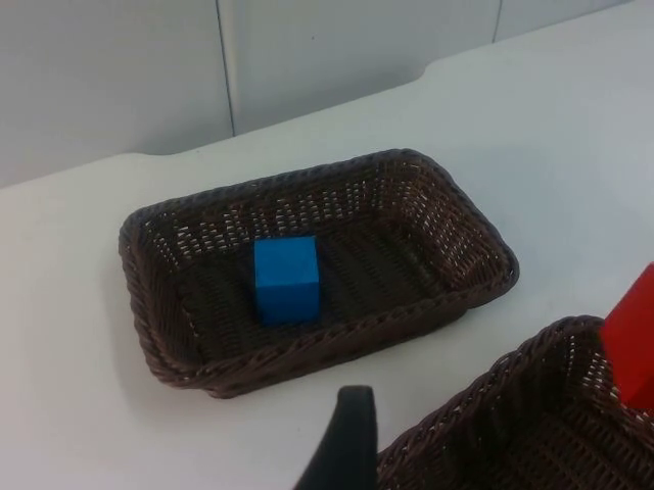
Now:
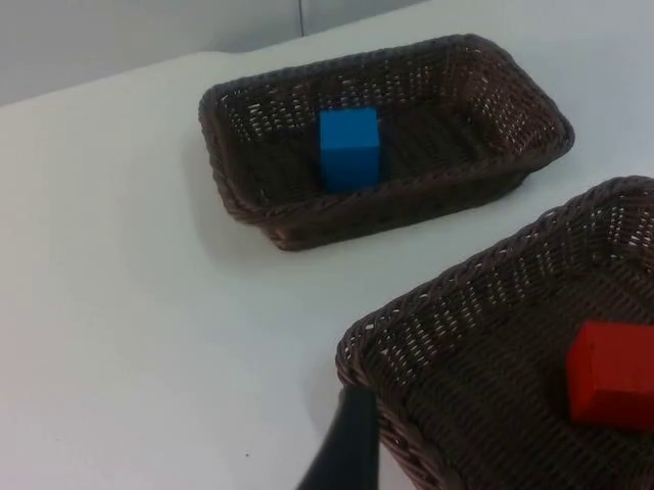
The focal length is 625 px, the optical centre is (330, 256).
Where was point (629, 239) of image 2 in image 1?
[581, 380]
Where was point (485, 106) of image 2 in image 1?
[425, 223]
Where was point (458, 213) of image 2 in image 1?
[403, 344]
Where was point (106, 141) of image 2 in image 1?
[15, 263]
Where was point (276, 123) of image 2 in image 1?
[207, 244]
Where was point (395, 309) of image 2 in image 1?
out of view
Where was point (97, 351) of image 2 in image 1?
out of view
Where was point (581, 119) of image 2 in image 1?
[521, 232]
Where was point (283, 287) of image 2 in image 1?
[216, 444]
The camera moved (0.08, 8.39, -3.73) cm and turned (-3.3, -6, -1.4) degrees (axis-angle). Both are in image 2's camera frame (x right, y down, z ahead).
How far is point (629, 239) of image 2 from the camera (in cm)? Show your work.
In image 1: (581, 380)
Lens distortion: small
With the camera's turn undone = (581, 380) rotated by (3.3, 6, 1.4) degrees = (655, 355)
Parallax in y = 355 − 239 = 116 px
Pixels from centre = 355 − 256 = 99 px
Depth = (focal length × move down − pixels from centre × move ahead) / parallax = (625 × 8.39 − 99 × (-3.73)) / 116 = (5243.75 − (-369.27)) / 116 = 5613.02 / 116 = 48.4 cm
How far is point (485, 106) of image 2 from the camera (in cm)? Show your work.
In image 1: (425, 223)
Lens distortion: small
With the camera's turn undone = (425, 223) rotated by (3.3, 6, 1.4) degrees = (495, 189)
Parallax in y = 189 − 106 = 83 px
Pixels from centre = 189 − 256 = -67 px
Depth = (focal length × move down − pixels from centre × move ahead) / parallax = (625 × 8.39 − (-67) × (-3.73)) / 83 = (5243.75 − 249.91) / 83 = 4993.84 / 83 = 60.2 cm
